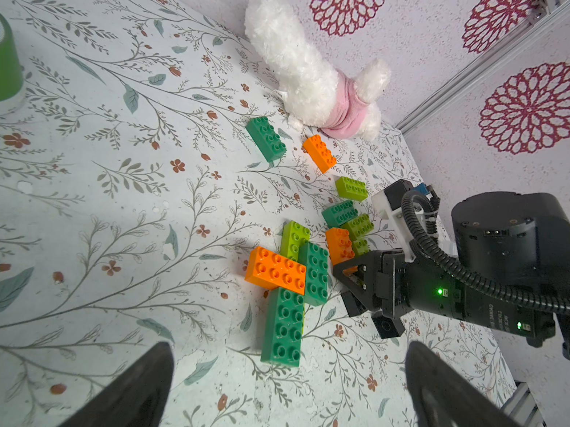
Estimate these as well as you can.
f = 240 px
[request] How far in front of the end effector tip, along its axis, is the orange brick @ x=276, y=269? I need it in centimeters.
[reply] 14
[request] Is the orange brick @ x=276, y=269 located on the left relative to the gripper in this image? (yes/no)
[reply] Yes
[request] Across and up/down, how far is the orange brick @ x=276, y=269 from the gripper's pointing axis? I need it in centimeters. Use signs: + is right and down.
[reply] [-2, 8]
